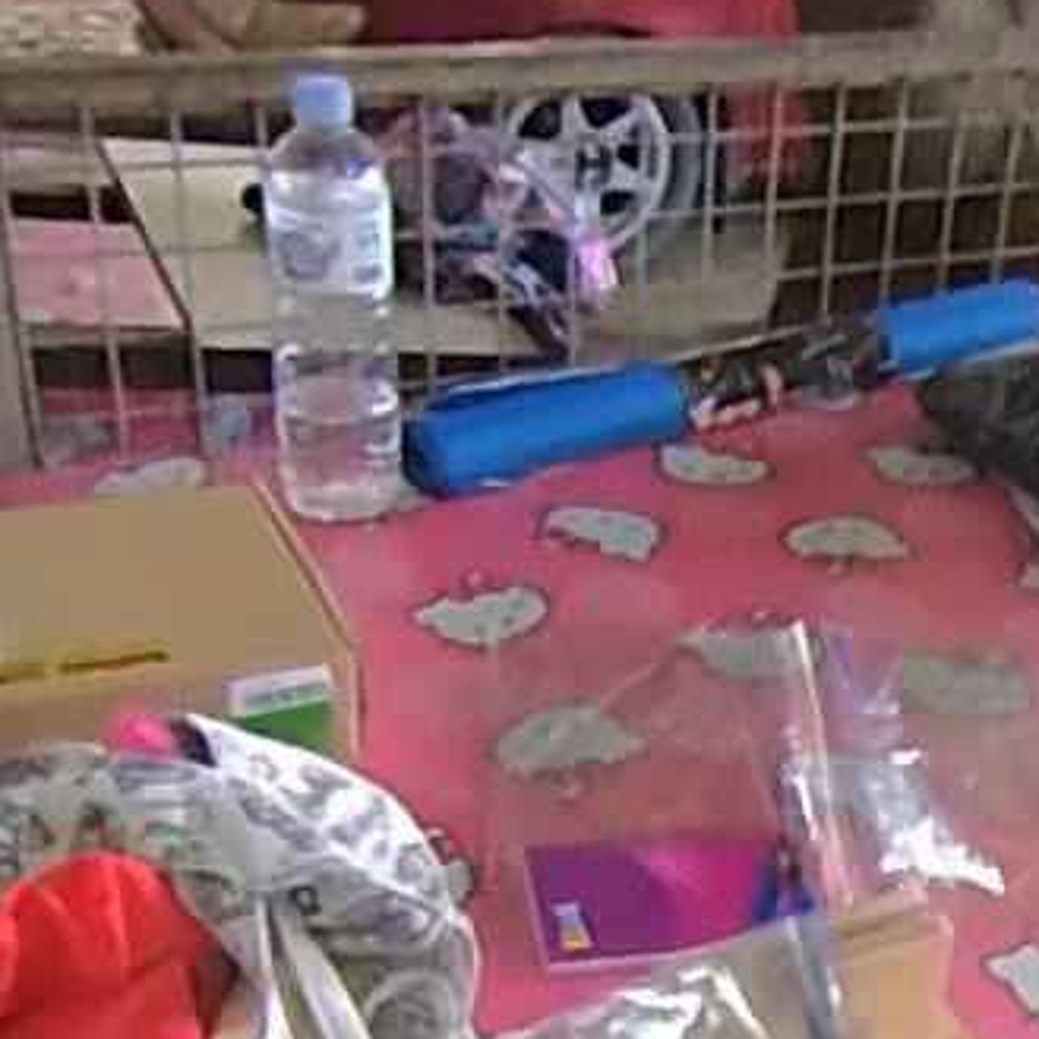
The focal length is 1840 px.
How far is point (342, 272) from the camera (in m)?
1.137
